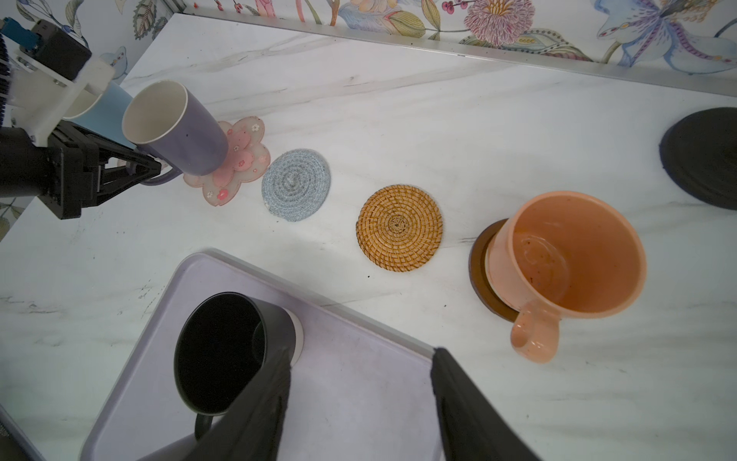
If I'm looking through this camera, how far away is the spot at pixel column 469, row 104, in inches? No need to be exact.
about 15 in
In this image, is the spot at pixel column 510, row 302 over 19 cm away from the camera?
yep
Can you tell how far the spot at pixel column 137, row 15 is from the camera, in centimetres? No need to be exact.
about 59 cm
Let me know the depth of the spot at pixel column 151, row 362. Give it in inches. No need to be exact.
about 13 in
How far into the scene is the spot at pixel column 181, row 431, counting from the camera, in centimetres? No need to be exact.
about 30 cm
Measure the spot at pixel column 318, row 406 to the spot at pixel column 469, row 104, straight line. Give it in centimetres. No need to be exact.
about 41 cm
